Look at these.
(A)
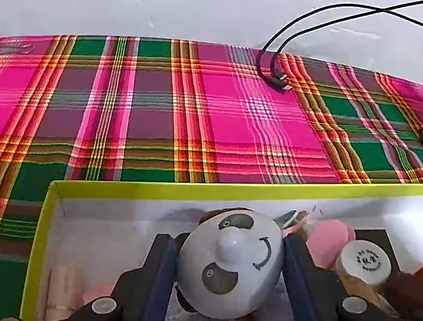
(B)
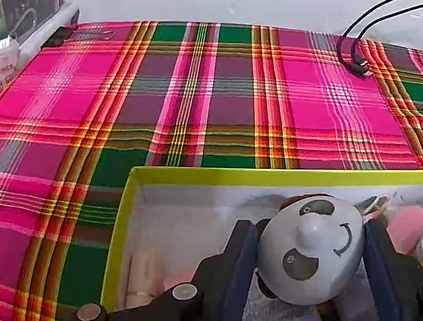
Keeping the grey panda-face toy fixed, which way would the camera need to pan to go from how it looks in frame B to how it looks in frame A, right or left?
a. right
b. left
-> a.
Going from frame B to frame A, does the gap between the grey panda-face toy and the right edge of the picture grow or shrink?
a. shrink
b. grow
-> b.
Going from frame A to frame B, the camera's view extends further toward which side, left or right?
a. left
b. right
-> a.
